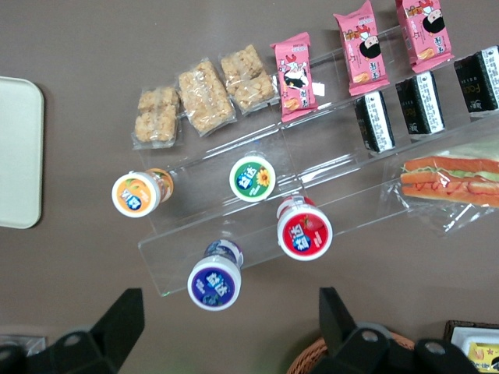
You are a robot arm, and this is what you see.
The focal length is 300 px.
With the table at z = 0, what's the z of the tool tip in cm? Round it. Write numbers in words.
thirty-eight centimetres
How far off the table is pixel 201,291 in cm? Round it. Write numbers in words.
twenty-three centimetres
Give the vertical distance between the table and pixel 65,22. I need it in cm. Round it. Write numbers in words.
zero centimetres
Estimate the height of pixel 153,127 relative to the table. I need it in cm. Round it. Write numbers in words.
five centimetres
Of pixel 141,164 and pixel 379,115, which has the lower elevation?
pixel 141,164
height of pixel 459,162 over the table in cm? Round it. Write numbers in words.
twenty-two centimetres
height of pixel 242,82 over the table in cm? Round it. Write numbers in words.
four centimetres
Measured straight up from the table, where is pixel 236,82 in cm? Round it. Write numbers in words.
four centimetres
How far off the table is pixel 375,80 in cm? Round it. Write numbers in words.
five centimetres
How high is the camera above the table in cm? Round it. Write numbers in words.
fifty-three centimetres
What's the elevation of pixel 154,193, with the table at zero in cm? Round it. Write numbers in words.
seventeen centimetres
